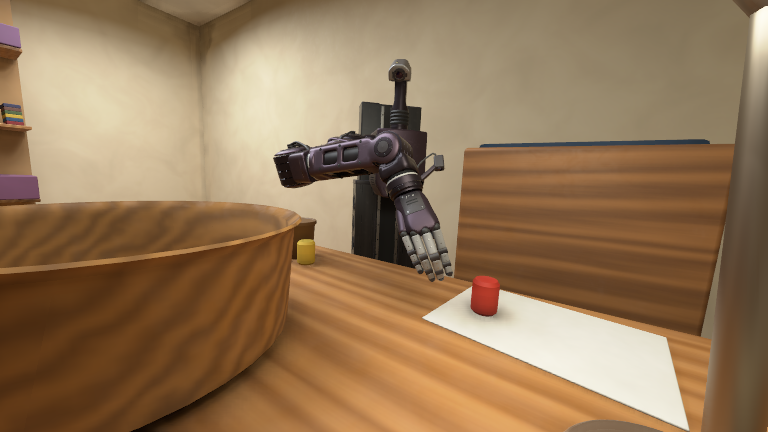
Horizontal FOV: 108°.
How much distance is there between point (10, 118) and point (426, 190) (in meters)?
3.142

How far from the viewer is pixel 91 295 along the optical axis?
0.195 m

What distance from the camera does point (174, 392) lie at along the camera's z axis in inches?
9.60

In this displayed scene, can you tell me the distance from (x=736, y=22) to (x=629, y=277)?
1.531 m

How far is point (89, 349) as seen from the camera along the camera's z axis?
201 mm

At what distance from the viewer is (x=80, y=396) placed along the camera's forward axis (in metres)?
0.203

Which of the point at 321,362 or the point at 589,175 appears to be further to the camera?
the point at 589,175

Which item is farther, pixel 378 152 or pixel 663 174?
pixel 663 174

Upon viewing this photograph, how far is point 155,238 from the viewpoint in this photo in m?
0.517

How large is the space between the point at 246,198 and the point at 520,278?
3297 millimetres

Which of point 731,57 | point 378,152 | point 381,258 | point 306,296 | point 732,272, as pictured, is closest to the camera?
point 732,272

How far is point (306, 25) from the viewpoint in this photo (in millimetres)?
2554

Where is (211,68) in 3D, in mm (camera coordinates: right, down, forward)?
(-2122, -1814, 3470)

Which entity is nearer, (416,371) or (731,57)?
(416,371)

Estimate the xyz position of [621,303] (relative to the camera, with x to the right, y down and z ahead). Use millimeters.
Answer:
(492, 181, 585)

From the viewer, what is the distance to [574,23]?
1510 mm

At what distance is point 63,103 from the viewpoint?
267.7cm

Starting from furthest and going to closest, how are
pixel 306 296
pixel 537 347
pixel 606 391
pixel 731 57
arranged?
pixel 731 57 > pixel 306 296 > pixel 537 347 > pixel 606 391

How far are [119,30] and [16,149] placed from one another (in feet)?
5.046

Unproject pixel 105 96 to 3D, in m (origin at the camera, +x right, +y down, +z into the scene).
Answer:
(-2.871, -1.232, 2.908)

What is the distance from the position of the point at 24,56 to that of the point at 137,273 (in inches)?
156.70

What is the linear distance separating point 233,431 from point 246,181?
3.430 m

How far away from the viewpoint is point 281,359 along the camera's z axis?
344mm
